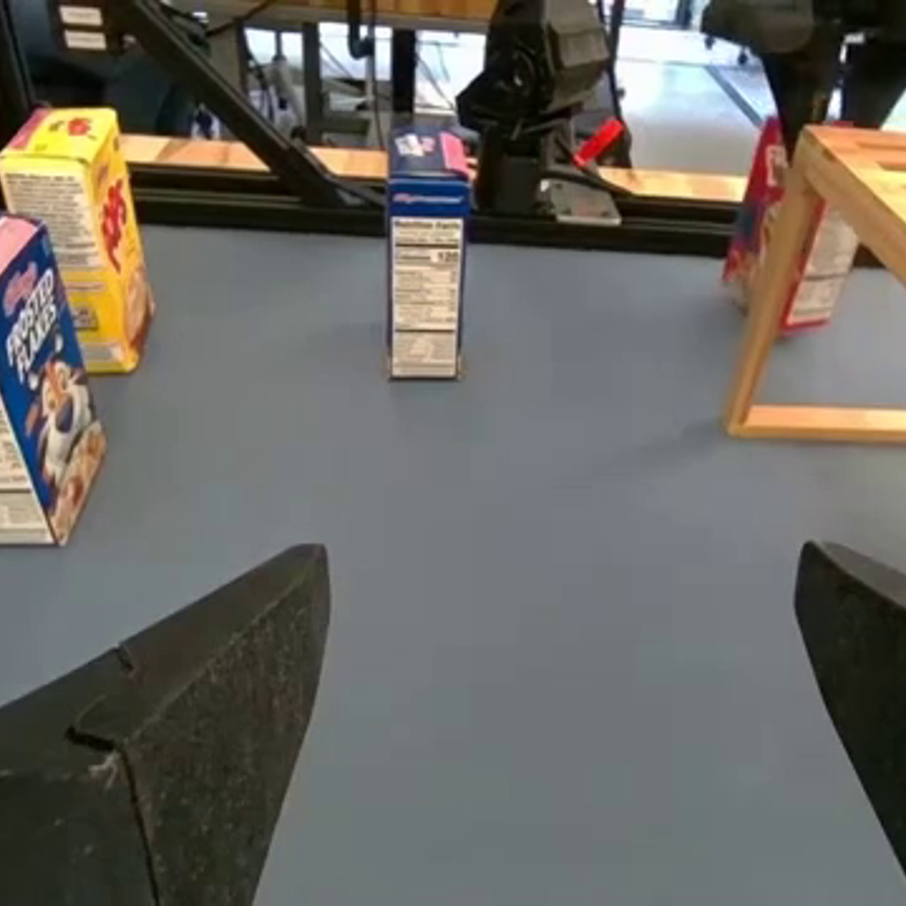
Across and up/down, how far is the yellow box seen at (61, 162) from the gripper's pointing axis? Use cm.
Left: 21.9 cm, up: 4.6 cm.
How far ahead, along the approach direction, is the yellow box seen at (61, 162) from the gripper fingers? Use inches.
12.1 in.
